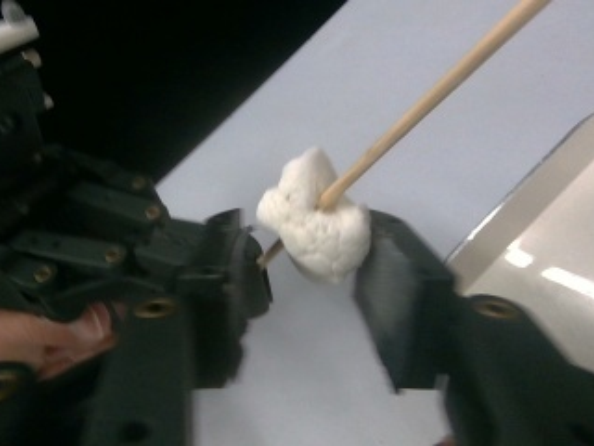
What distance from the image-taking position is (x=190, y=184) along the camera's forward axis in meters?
0.41

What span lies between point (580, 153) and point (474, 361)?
0.576 feet

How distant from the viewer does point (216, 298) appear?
0.07 meters

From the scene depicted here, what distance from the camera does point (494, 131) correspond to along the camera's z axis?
0.24 meters

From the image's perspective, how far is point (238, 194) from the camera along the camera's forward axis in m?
0.35

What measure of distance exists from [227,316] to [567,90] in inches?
9.55

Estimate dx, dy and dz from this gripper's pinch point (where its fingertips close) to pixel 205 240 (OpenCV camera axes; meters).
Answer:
(-0.021, -0.004, -0.018)

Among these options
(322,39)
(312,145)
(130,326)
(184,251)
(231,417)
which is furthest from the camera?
(322,39)

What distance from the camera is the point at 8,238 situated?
0.425 feet

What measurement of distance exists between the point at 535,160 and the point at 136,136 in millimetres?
830

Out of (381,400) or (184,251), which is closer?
(184,251)

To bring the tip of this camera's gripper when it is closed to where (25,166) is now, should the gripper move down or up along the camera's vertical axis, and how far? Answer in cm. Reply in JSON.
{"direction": "up", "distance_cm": 3.1}

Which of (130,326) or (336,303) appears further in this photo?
(336,303)

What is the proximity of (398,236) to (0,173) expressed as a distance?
14.2 cm

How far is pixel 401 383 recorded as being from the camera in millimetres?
83

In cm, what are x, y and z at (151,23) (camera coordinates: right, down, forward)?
(-28.7, -39.2, 76.4)

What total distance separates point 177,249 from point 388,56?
0.950 feet

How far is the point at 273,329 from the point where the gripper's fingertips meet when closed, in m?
0.14

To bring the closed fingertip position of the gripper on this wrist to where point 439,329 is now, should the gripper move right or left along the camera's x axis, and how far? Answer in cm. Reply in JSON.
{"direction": "right", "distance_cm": 2.8}

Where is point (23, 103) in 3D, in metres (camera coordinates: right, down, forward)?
(-0.097, -0.043, 0.134)

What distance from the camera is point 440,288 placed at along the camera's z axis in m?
0.07

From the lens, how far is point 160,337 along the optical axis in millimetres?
62

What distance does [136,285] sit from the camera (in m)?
0.12

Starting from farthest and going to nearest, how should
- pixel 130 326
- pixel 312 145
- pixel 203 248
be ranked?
1. pixel 312 145
2. pixel 203 248
3. pixel 130 326

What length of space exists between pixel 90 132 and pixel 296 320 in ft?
2.63

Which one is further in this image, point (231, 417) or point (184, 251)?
point (231, 417)

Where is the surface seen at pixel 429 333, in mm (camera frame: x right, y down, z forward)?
(25, 21, 78)
